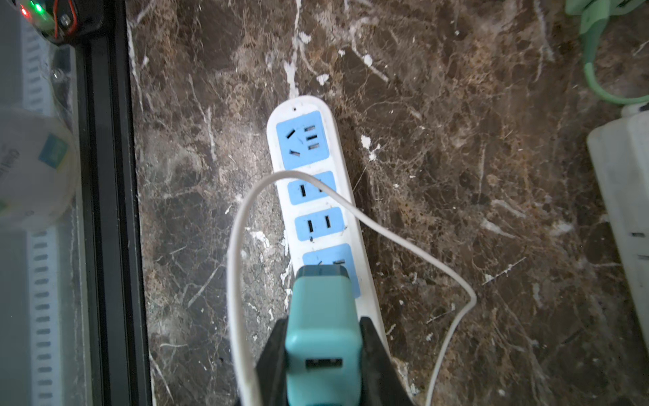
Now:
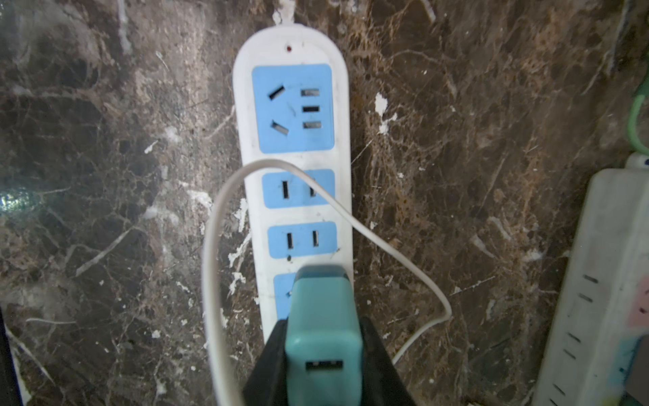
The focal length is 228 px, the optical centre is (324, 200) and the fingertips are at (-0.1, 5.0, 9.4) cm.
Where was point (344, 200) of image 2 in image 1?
[345, 193]
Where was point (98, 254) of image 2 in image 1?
[200, 289]
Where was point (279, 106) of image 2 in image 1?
[292, 140]
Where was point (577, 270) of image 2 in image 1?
[622, 231]
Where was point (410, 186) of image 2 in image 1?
[407, 192]
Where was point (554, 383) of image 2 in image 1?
out of view
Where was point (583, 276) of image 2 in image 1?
[630, 234]
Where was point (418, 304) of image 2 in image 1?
[451, 298]
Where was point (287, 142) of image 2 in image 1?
[300, 160]
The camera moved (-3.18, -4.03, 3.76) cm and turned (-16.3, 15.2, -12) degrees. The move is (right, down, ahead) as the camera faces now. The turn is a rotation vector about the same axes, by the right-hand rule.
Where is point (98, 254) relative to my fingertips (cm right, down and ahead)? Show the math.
In image 1: (200, 289)
Lens distortion: small, but non-square pixels can throw off triangulation
Depth by eye ~ 13.4 cm
Right of the camera ~ -13.4 cm
Down from the camera ~ 3.0 cm
From the fingertips = (right, down, depth) - fingertips = (-13.4, 3.0, 13.4) - (-0.1, 5.0, 9.4) = (-13.3, -2.0, 4.0) cm
Between the fingers? no
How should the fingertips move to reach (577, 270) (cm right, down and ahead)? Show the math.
In image 1: (622, 231)
Lens distortion: small
Without the rotation = (622, 231) rotated by (16.3, -15.2, 12) degrees = (490, 207)
Disparity in x = 490 - 577 = -87 px
Pixels from centre = 490 - 324 = 166 px
Depth = (focal length * move right - pixels from centre * move ahead) / disparity = (228 * (-3.18) - 166 * 3.76) / (-87) = (-725.04 - 624.16) / (-87) = -1349.2 / (-87) = 15.5 cm
Right of the camera ~ 17.3 cm
Down from the camera ~ 4.5 cm
From the fingertips = (right, down, depth) - fingertips = (17.3, 4.5, 15.5) - (-0.1, 5.0, 9.4) = (17.4, -0.5, 6.1) cm
Between the fingers? no
